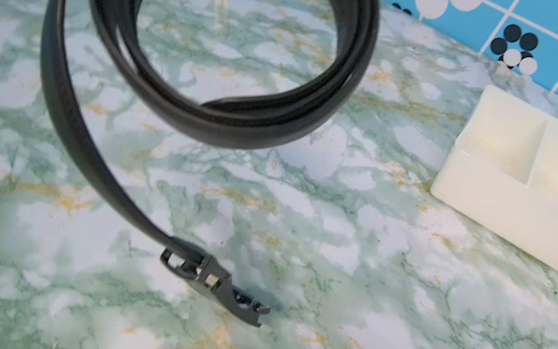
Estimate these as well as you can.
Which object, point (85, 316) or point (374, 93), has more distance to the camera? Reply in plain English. Point (374, 93) sits farther back.
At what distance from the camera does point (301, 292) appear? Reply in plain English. I'd estimate 31.4 cm.
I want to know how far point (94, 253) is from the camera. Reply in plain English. Approximately 32.3 cm.
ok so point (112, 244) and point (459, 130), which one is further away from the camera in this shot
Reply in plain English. It's point (459, 130).
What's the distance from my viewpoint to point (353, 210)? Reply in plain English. Roughly 36.8 cm.
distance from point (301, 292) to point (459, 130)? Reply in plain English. Just about 29.4 cm.
